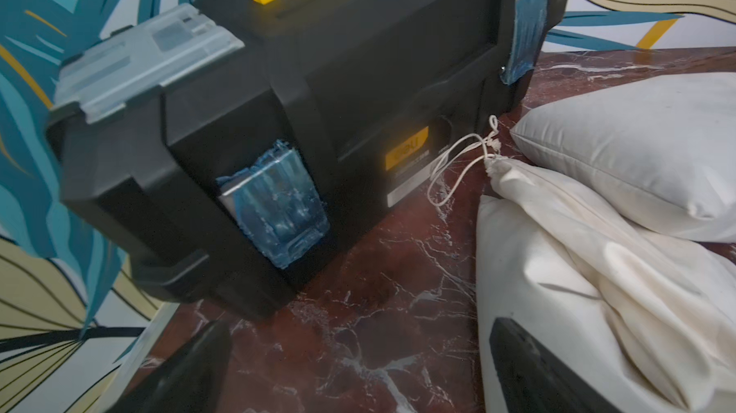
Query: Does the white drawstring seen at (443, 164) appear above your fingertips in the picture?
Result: yes
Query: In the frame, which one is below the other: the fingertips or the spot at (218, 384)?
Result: the spot at (218, 384)
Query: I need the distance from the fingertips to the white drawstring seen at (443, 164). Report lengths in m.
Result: 0.222
